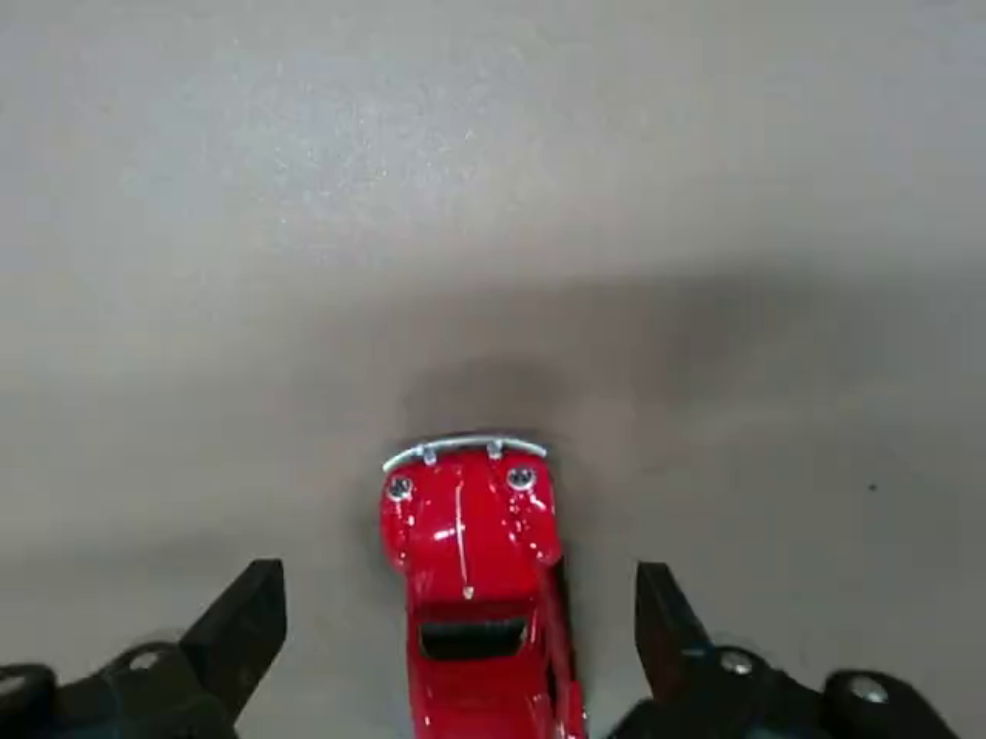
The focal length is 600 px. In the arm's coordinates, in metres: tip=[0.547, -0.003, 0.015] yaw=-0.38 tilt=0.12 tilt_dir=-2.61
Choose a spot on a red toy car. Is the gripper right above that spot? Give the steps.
Red toy car: pixel (479, 591)
Going straight down, the gripper lands at: (464, 571)
Gap right in the image ~ 0.006 m
Gap up in the image ~ 0.002 m
Image right, in the arm's axes = (cos(yaw), sin(yaw)) = (cos(-0.38), sin(-0.38)) = (0.929, -0.371)
Image up, in the arm's axes = (-sin(yaw), cos(yaw)) = (0.371, 0.929)
Move = gap right * image right + gap up * image up = 0.006 * (0.929, -0.371) + 0.002 * (0.371, 0.929) = (0.006, 0.000) m
Target = tip + move = (0.547, -0.003) + (0.006, 0.000) = (0.553, -0.003) m
Distance to move = sqrt(0.006**2 + 0.000**2) = 0.006 m
Lined up (within 0.02 m)? 0.006 < 0.02, so yes
